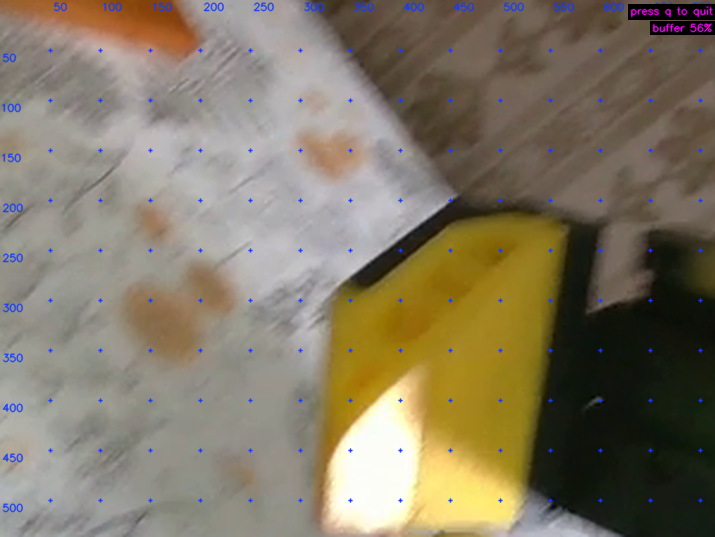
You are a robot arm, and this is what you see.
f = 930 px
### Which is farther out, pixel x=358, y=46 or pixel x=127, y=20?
Pixel x=358, y=46.

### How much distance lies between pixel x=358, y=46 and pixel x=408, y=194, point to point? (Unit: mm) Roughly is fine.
174 mm.

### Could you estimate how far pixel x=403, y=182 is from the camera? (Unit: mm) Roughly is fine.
637 mm.

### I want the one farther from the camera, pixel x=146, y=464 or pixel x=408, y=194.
Pixel x=408, y=194.

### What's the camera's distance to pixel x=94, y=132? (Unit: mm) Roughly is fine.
418 mm.

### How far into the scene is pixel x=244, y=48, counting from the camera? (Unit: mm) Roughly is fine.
577 mm.

